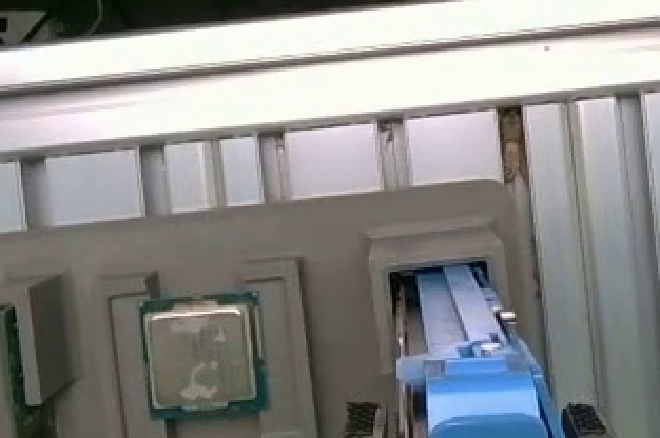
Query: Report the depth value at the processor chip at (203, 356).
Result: Approx. 256 millimeters
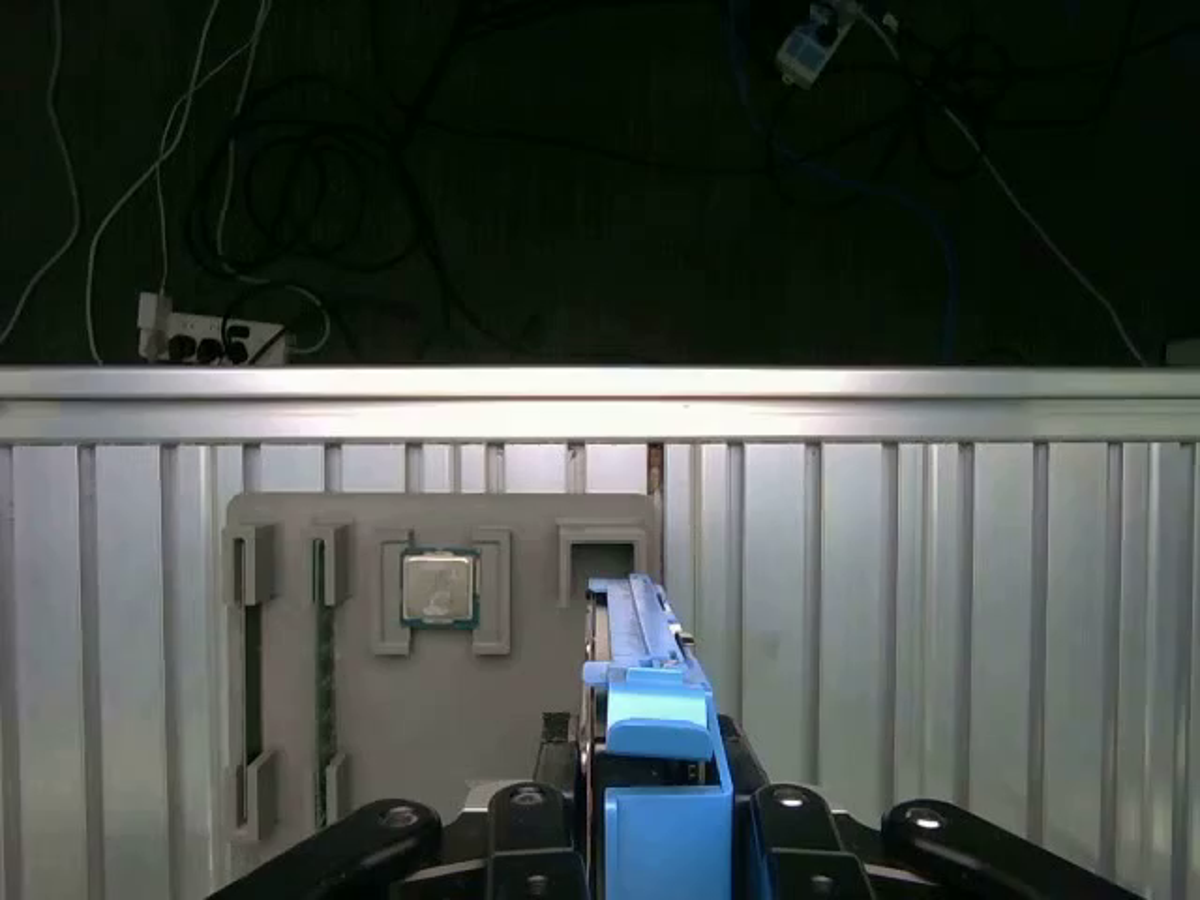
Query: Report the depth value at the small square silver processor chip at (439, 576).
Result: Approx. 347 millimeters
